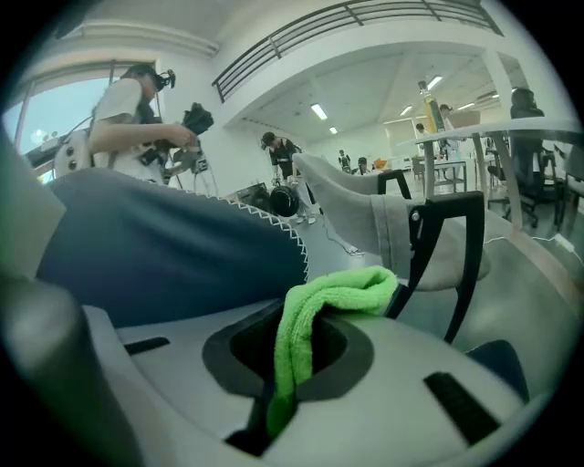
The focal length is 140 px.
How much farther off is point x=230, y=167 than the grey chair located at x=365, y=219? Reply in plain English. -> By about 7.3 feet.
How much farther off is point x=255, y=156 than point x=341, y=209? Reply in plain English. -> By about 9.4 feet.
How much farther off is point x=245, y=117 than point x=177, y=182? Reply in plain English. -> By about 2.7 feet.
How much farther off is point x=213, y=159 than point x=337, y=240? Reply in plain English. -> By about 2.4 feet.
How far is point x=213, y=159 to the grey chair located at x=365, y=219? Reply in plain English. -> 9.1 feet or so.
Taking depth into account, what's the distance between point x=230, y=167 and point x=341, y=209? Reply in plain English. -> Looks like 9.3 feet.
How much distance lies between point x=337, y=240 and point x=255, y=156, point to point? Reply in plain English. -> 9.7 feet
